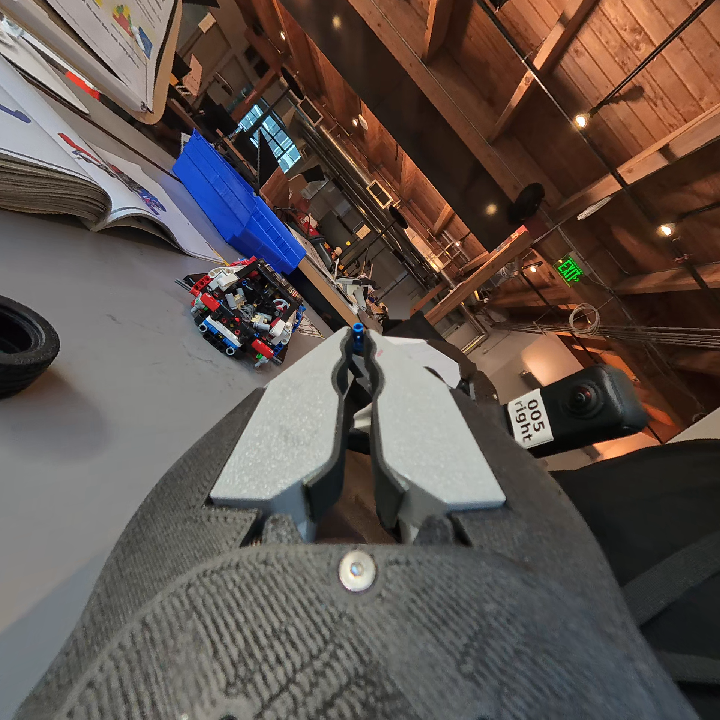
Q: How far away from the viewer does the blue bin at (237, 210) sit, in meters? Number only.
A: 0.611
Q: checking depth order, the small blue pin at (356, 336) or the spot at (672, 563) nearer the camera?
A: small blue pin at (356, 336)
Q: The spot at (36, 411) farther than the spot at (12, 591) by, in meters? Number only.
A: 0.039
